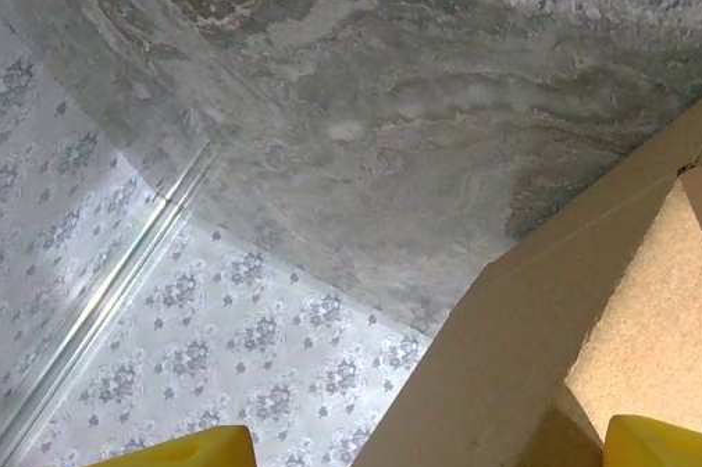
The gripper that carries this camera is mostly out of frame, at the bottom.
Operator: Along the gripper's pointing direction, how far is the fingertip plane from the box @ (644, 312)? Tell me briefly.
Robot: 28 millimetres ahead.
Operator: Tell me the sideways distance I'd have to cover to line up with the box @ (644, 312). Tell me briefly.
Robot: Maybe 46 millimetres right.
